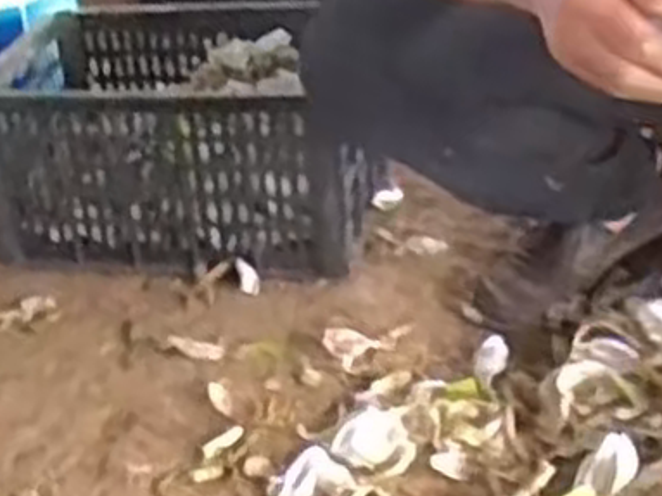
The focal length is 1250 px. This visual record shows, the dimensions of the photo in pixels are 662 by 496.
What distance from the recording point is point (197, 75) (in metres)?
1.512

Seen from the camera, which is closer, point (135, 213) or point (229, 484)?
point (229, 484)

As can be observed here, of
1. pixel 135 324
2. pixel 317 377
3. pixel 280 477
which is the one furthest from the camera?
pixel 135 324

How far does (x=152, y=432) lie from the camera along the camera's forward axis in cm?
115.0

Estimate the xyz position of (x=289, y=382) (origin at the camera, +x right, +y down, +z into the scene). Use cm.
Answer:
(-3.9, 12.8, 118.6)

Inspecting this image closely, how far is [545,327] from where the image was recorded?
1234 mm

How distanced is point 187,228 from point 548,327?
413mm

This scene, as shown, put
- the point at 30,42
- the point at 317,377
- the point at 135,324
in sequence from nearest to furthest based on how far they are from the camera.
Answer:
the point at 317,377
the point at 135,324
the point at 30,42

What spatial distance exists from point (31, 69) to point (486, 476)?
2.604 ft

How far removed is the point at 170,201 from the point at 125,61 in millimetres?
265

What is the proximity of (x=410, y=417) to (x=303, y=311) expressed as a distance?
246 mm

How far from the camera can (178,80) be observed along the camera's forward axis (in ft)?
4.979

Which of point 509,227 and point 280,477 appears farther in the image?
point 509,227

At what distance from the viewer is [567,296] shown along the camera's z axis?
1.260 metres

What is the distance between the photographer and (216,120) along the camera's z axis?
1342 millimetres

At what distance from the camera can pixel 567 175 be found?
1.237 meters

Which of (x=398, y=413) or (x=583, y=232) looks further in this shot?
(x=583, y=232)

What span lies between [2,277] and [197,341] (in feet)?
1.213

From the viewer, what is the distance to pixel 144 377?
1.227 meters

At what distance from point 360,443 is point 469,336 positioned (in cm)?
21.3

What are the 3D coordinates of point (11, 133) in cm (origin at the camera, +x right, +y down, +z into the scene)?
(-36.0, -12.9, 138.6)

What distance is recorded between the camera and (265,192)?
1.354 metres

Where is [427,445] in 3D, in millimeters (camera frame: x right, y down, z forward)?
(84, 171, 1090)
